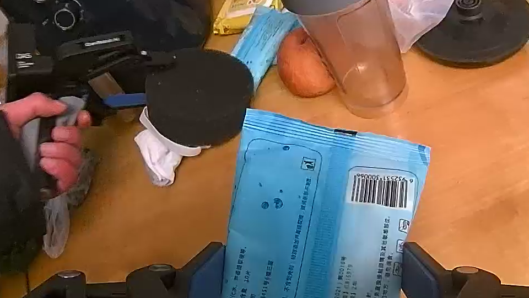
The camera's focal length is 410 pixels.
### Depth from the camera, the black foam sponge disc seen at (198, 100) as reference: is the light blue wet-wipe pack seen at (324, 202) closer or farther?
closer

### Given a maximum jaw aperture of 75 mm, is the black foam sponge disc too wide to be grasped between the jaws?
yes

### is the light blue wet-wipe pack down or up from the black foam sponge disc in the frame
down

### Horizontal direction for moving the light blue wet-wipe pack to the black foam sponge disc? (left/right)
left

